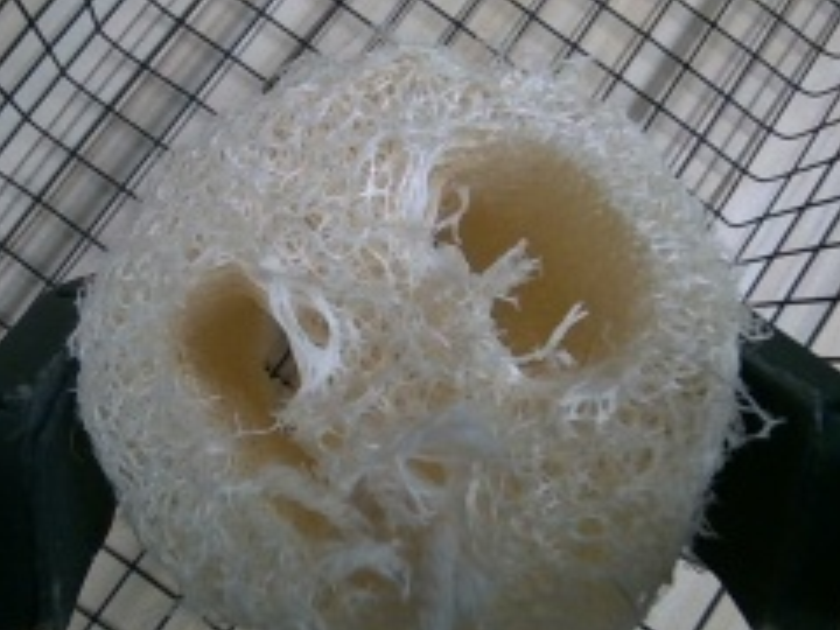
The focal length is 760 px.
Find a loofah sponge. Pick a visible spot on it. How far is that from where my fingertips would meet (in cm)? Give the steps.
Where the fingertips would meet: at (376, 323), depth ≈ 11.4 cm
Loofah sponge: at (411, 320), depth ≈ 6.6 cm
Ahead = object depth - fingertip depth = 6.6 - 11.4 = -4.8 cm
Right of the fingertips ≈ -0.1 cm
Down from the fingertips ≈ -0.3 cm
Straight-line distance = √(ahead² + right² + down²) = √((-4.8)² + (-0.1)² + (-0.3)²) = 4.8 cm
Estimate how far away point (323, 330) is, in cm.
6.8
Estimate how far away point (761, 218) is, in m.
0.184
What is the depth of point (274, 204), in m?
0.070
